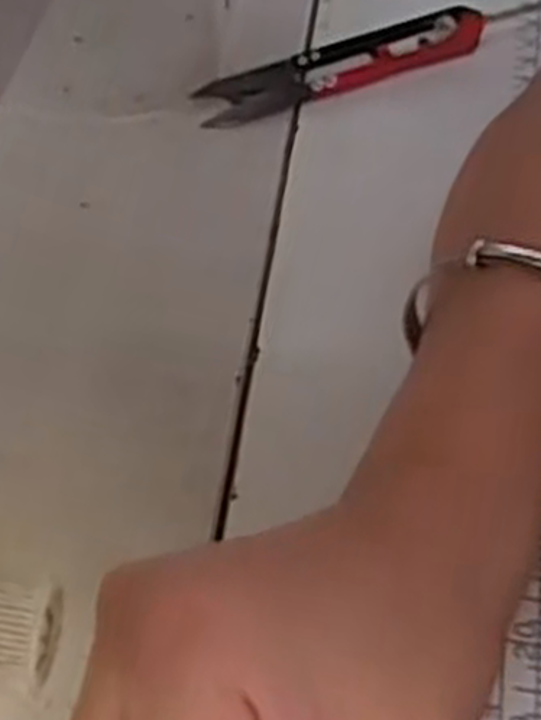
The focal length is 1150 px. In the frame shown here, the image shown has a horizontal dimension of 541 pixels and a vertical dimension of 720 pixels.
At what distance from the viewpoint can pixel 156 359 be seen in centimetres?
35.7

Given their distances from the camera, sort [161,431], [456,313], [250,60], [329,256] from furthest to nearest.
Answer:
[250,60]
[329,256]
[161,431]
[456,313]

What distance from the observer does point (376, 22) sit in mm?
435

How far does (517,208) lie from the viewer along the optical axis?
0.337m

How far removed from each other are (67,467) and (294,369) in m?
0.077

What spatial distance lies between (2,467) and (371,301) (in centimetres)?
12.7

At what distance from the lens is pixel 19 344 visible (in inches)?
14.08

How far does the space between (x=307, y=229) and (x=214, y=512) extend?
4.25 inches

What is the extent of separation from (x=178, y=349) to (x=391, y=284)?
0.235ft

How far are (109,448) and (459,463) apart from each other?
4.52 inches

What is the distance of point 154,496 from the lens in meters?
0.331

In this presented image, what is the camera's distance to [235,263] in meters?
0.381

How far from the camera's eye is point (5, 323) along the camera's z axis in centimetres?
35.9

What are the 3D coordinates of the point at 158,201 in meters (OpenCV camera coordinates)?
(-0.038, -0.054, 0.393)

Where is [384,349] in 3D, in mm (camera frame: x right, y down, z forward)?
(35, -3, 364)

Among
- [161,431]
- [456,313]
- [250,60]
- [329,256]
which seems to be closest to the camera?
[456,313]

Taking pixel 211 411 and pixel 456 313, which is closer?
pixel 456 313

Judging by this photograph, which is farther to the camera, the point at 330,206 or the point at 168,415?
the point at 330,206

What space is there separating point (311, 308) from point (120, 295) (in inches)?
2.42

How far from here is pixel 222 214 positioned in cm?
39.4

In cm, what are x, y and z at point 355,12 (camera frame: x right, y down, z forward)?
(3.2, -13.2, 44.4)

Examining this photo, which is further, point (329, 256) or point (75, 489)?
point (329, 256)

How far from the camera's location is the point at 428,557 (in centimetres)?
25.0
